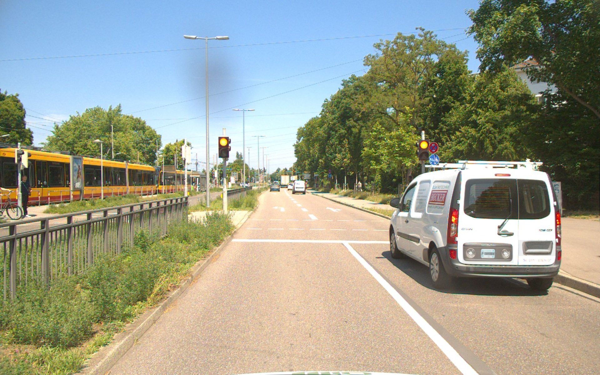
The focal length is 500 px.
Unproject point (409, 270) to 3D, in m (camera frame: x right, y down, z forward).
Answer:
(1.90, 1.49, 9.17)

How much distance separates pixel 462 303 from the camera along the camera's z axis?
266 inches

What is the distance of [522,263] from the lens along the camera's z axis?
704 cm

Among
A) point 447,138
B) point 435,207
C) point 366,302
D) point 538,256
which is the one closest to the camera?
point 366,302

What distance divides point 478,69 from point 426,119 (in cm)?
2942

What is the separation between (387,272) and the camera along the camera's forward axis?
28.9 ft

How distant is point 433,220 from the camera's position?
790 cm

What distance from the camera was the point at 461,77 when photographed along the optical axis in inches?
1877

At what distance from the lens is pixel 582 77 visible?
1979 cm

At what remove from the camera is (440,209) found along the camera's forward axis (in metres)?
7.68

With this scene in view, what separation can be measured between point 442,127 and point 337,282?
1682 inches

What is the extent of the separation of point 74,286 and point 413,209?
226 inches

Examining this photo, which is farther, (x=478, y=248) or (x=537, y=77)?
(x=537, y=77)

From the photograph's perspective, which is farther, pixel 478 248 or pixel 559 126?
pixel 559 126

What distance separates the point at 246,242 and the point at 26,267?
7.25 metres

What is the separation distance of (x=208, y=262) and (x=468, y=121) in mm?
39733

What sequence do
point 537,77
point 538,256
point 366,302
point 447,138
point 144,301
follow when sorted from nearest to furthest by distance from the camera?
point 144,301
point 366,302
point 538,256
point 537,77
point 447,138

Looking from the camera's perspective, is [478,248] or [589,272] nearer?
[478,248]

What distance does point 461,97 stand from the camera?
47.9 meters

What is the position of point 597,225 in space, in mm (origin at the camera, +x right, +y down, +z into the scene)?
(9322, 1249, 16045)

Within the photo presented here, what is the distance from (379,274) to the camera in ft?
28.1

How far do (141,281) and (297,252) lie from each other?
5536 mm

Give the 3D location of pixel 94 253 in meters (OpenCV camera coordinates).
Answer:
(-3.17, 0.99, 7.60)
